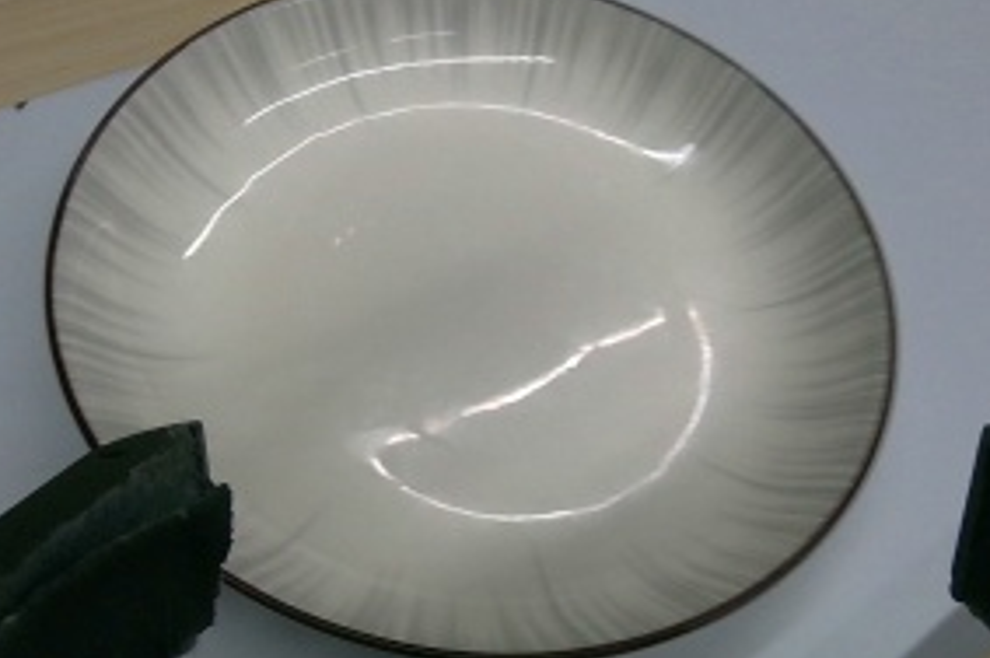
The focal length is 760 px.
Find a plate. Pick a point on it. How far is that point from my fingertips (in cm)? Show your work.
Where the fingertips would meet: at (582, 449), depth ≈ 11.4 cm
Plate: at (463, 250), depth ≈ 20.2 cm
Forward = object depth − fingertip depth = 20.2 − 11.4 = 8.8 cm
Right of the fingertips ≈ -2.4 cm
Down from the fingertips ≈ -4.7 cm
Total distance = √(forward² + right² + down²) = √(8.8² + (-2.4)² + (-4.7)²) = 10.3 cm
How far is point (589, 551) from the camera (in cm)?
17.0
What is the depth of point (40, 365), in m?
0.18
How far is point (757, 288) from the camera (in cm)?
19.8
